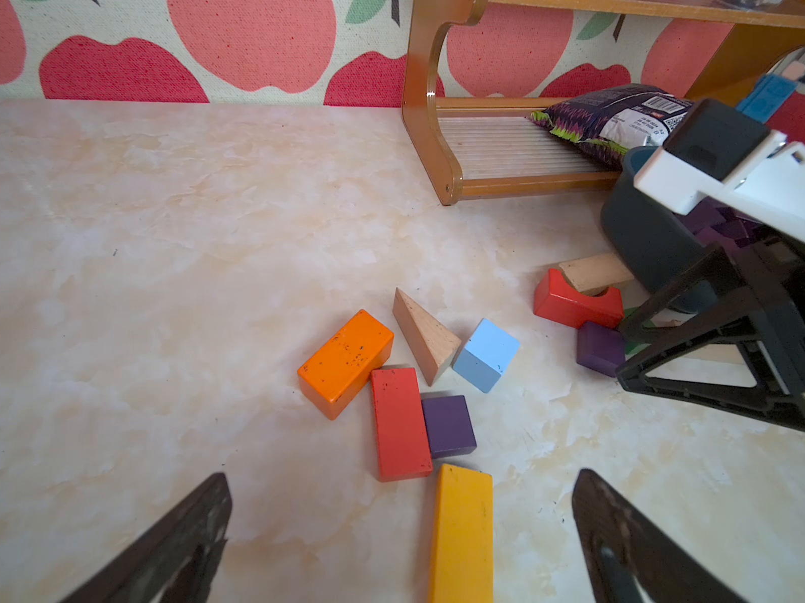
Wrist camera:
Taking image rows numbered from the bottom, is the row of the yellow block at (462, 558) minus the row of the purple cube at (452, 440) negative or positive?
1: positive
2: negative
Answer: 2
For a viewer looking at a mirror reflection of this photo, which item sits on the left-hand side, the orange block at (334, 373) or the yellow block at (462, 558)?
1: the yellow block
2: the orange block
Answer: 1
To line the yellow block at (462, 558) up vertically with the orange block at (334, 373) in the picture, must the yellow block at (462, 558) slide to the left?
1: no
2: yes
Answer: 2
